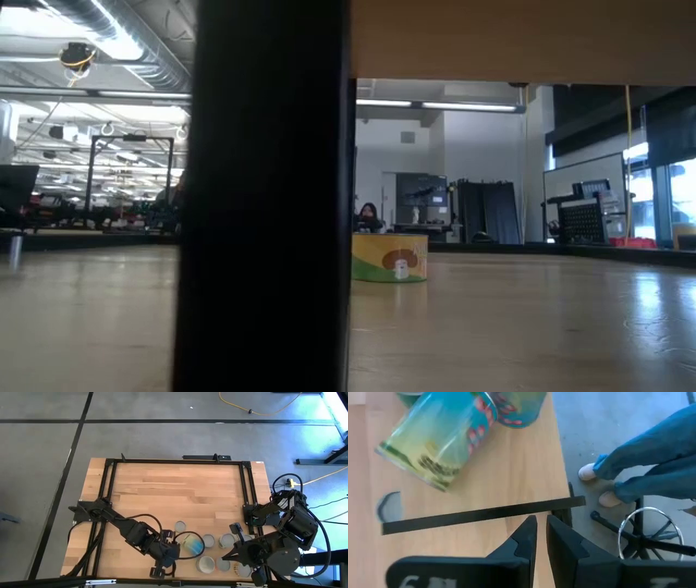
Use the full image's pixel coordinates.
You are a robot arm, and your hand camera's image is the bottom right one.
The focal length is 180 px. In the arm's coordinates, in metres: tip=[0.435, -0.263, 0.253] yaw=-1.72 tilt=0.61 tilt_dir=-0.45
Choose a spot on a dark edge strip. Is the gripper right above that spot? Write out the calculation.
Dark edge strip: pixel (484, 514)
Going straight down, the gripper lands at: (503, 529)
Gap right in the picture ≈ -0.036 m
Gap up in the picture ≈ 0.011 m
Picture right, in the arm's axes = (cos(yaw), sin(yaw)) = (cos(-1.72), sin(-1.72)) = (-0.149, -0.989)
Picture up, in the arm's axes = (-sin(yaw), cos(yaw)) = (0.989, -0.149)
Move = gap right * picture right + gap up * picture up = -0.036 * (-0.149, -0.989) + 0.011 * (0.989, -0.149) = (0.016, 0.034) m
Goal = tip + move = (0.435, -0.263) + (0.016, 0.034) = (0.451, -0.229) m
Length of the move = sqrt(0.016^2 + 0.034^2) = 0.038 m
Lined up (within 0.02 m)? 0.038 >= 0.02, so no
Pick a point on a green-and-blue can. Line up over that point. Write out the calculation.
Green-and-blue can: pixel (437, 438)
Going straight down, the gripper lands at: (503, 529)
Gap right in the picture ≈ -0.077 m
Gap up in the picture ≈ 0.070 m
Picture right, in the arm's axes = (cos(yaw), sin(yaw)) = (cos(-1.72), sin(-1.72)) = (-0.149, -0.989)
Picture up, in the arm's axes = (-sin(yaw), cos(yaw)) = (0.989, -0.149)
Move = gap right * picture right + gap up * picture up = -0.077 * (-0.149, -0.989) + 0.070 * (0.989, -0.149) = (0.081, 0.066) m
Goal = tip + move = (0.435, -0.263) + (0.081, 0.066) = (0.516, -0.197) m
Length of the move = sqrt(0.081^2 + 0.066^2) = 0.104 m
Lined up before the move (within 0.02 m)? 0.104 >= 0.02, so no
